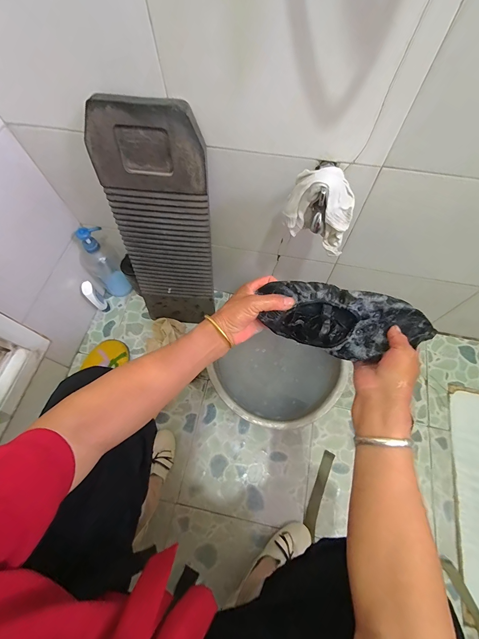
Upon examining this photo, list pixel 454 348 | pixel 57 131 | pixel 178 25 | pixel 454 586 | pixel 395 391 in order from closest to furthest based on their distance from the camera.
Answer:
pixel 395 391 < pixel 178 25 < pixel 57 131 < pixel 454 586 < pixel 454 348

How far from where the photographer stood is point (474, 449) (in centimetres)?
74.5

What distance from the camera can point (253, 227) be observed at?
620 millimetres

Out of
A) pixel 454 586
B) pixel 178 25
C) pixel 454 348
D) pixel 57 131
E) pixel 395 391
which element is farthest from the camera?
pixel 454 348

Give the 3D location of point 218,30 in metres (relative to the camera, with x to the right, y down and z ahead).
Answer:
(-0.026, -0.348, 0.341)

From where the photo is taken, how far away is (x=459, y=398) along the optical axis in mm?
791

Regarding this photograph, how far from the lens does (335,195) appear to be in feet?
1.204

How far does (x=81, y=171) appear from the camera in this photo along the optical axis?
1.930 ft

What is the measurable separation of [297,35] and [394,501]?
0.501 meters

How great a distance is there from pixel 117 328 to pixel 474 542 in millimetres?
1066

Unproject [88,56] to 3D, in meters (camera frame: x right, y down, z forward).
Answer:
(-0.264, -0.458, 0.494)

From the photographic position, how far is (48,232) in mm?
646

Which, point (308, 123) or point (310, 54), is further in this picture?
point (308, 123)

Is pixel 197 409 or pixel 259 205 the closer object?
pixel 259 205

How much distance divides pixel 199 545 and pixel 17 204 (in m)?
0.811

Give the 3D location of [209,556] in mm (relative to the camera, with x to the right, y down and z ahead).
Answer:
(-68, 529, 633)

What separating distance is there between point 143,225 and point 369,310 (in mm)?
457

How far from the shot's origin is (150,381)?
342 mm

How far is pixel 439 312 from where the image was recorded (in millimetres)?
737

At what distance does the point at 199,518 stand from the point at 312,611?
40.4 centimetres

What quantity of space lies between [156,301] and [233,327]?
463 mm

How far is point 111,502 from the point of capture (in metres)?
0.379
